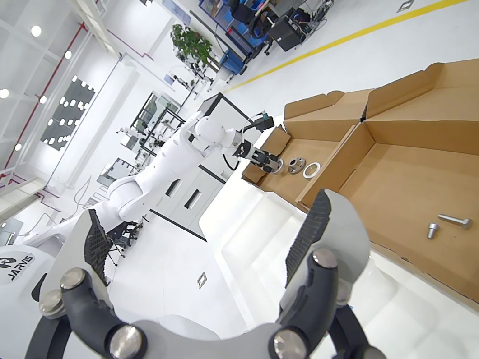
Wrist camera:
What is the longest dimension of the green plant?

Best guess, 100 centimeters.

Which is the more faraway one, the bolt at column 432, row 227 or the green plant?

The green plant is deeper.

will need to grip the green plant, how wide is it

Around 58 centimeters across.

